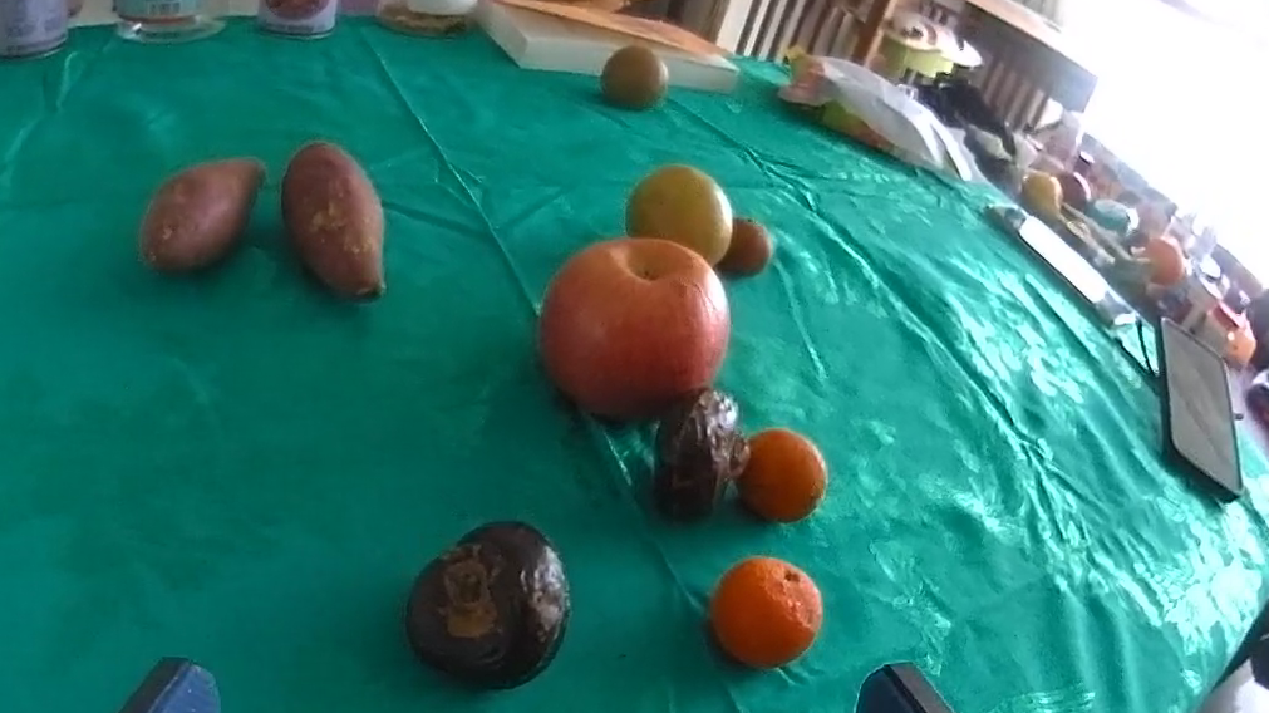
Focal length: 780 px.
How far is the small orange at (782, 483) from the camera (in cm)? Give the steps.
Real span: about 3.1 cm
Edges: (773, 522), (795, 432)
Apparent span = sqrt((795 - 773)^2 + (522 - 432)^2) = 93 px
Depth = focal length * real span / apparent span = 780 * 3.1 / 93 = 26.0 cm
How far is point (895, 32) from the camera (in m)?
1.737
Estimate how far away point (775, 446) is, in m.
0.248
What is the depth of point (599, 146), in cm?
46.2
